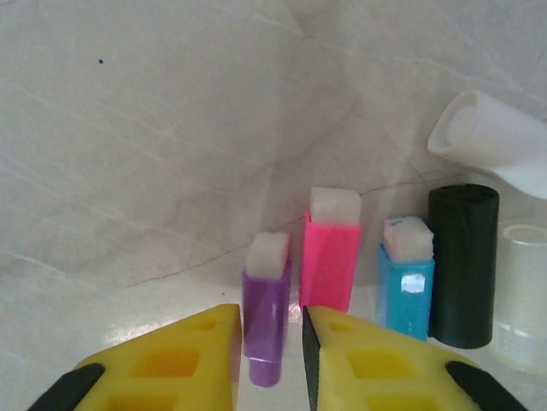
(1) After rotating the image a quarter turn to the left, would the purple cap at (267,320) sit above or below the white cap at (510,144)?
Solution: below
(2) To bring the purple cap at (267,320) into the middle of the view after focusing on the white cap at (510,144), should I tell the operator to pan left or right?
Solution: left
